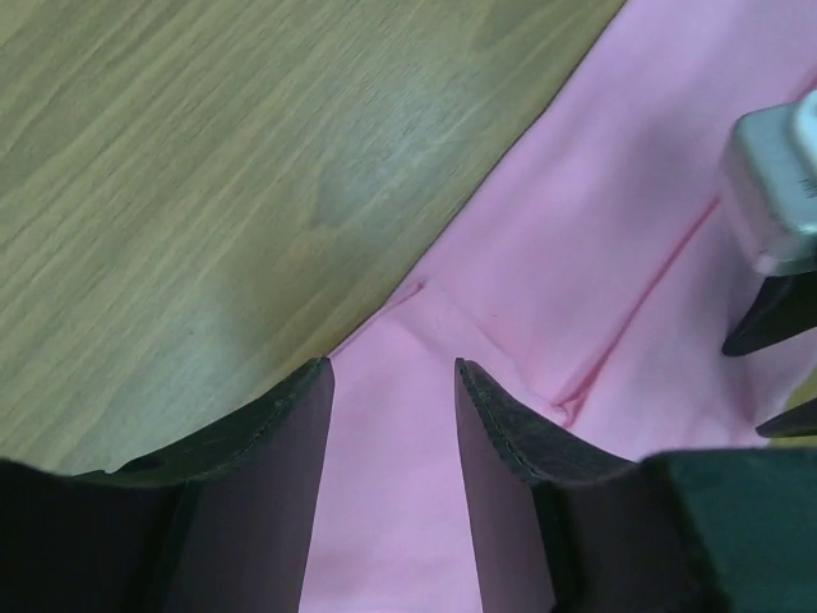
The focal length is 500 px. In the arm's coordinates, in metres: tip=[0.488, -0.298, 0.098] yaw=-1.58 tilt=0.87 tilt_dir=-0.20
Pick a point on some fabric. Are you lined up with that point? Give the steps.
Fabric: at (591, 277)
Spot straight below the gripper: (363, 344)
Offset right in the picture: about 0.115 m
Offset up in the picture: about 0.028 m
Picture right, in the arm's axes = (cos(yaw), sin(yaw)) = (cos(-1.58), sin(-1.58)) = (-0.009, -1.000)
Picture up, in the arm's axes = (-sin(yaw), cos(yaw)) = (1.000, -0.009)
Move = offset right * picture right + offset up * picture up = 0.115 * (-0.009, -1.000) + 0.028 * (1.000, -0.009) = (0.027, -0.115) m
Goal = tip + move = (0.488, -0.298) + (0.027, -0.115) = (0.515, -0.413) m
Distance to move = sqrt(0.027^2 + (-0.115)^2) = 0.118 m
Lined up (within 0.02 m)? 0.118 >= 0.02, so no
